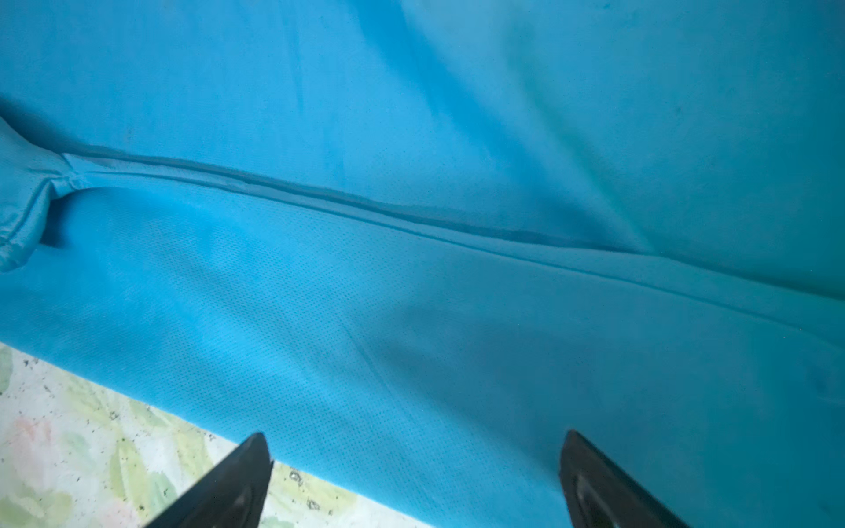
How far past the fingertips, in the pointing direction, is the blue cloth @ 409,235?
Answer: Close to 2.2 in.
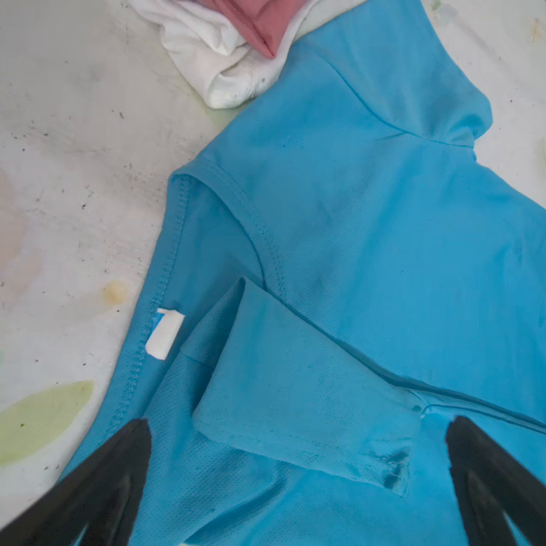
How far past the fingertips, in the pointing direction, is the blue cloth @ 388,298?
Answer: Close to 5.5 in.
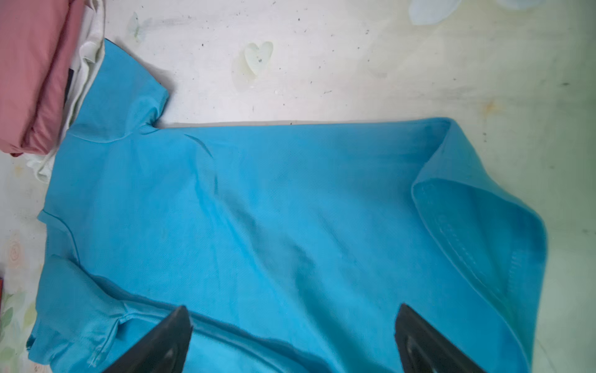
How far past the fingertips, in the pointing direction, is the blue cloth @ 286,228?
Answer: Close to 3.9 in.
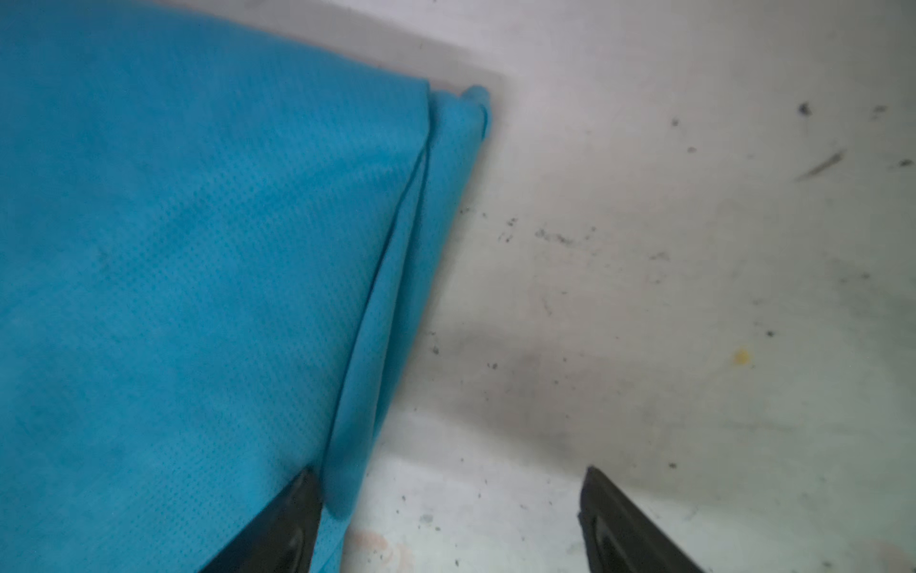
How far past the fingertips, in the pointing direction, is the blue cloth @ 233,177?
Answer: Close to 0.8 in.
